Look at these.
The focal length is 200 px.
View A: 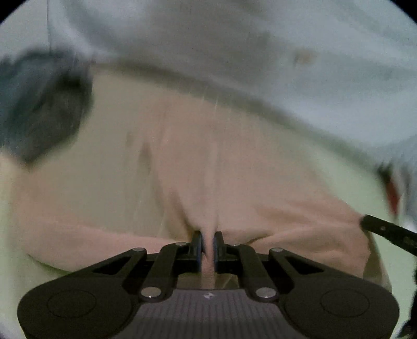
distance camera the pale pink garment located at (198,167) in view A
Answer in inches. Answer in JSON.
{"estimate_in": 13.0}
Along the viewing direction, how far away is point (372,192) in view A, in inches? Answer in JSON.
{"estimate_in": 21.0}
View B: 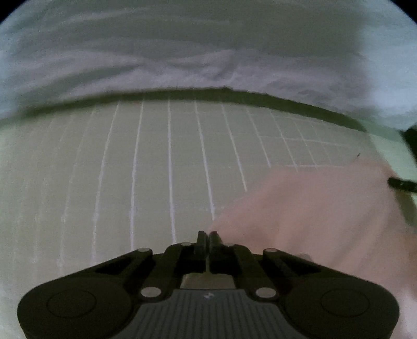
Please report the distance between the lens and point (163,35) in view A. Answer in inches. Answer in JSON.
{"estimate_in": 15.1}
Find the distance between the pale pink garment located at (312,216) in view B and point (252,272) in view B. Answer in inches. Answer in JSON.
{"estimate_in": 5.0}
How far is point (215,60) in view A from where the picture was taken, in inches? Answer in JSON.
{"estimate_in": 17.1}
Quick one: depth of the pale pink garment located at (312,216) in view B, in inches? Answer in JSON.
{"estimate_in": 6.6}
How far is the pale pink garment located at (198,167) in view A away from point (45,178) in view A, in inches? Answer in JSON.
{"estimate_in": 10.5}
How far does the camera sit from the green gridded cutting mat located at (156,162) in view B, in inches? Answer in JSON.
{"estimate_in": 7.3}
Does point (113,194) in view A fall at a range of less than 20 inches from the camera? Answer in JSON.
{"estimate": true}
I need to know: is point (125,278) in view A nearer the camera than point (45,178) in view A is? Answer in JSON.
{"estimate": true}
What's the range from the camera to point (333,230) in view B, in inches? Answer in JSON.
{"estimate_in": 6.4}
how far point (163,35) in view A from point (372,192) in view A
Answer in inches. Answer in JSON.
{"estimate_in": 33.4}
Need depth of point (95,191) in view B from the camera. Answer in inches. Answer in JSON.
{"estimate_in": 6.4}
